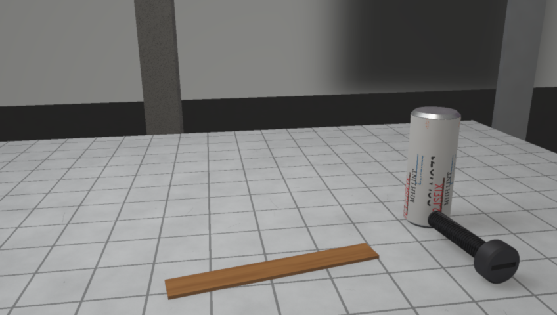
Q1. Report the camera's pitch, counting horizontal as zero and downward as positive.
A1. About 17 deg

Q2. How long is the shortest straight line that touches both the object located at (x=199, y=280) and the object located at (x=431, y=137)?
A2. About 8 cm

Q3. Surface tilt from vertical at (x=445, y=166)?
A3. About 0 deg

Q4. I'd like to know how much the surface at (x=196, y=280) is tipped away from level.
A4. About 0 deg

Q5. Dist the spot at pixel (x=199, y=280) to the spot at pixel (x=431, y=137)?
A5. About 28 cm

